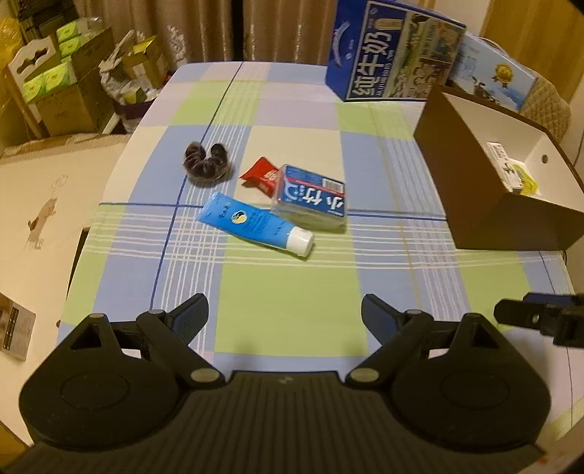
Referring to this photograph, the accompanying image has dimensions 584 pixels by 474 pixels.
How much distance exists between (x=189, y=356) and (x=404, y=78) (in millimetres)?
597

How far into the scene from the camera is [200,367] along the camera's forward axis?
0.207 feet

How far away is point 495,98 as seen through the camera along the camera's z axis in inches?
16.87

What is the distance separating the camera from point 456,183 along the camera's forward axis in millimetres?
317

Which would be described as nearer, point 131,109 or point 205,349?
point 205,349

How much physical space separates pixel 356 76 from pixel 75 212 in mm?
810

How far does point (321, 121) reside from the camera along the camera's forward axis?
43.8 cm

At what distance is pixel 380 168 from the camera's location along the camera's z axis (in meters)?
0.385

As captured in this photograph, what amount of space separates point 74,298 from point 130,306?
8.2 centimetres

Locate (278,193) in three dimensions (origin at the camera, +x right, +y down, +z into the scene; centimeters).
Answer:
(-0.7, -4.0, 28.8)

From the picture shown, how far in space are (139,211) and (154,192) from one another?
3.4cm

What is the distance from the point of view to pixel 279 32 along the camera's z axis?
1.183 m

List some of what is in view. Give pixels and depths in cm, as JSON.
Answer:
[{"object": "tabletop", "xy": [288, 303], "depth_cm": 26.6}]

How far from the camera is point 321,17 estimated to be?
108.9 cm

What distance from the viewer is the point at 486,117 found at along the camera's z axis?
1.235 feet

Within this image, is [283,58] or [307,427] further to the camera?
[283,58]

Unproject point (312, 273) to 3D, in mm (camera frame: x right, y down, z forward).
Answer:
(29, 45, 287)

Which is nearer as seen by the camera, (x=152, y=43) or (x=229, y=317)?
(x=229, y=317)
